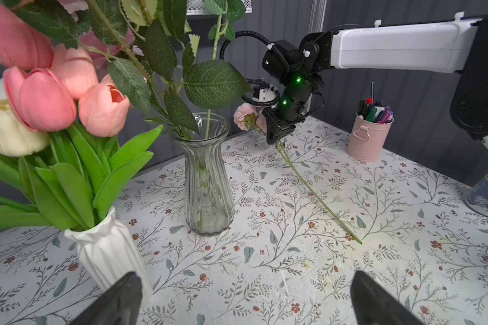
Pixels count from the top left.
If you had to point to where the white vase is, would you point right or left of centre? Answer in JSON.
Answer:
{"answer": "left"}
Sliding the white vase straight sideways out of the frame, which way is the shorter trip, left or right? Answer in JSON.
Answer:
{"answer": "left"}
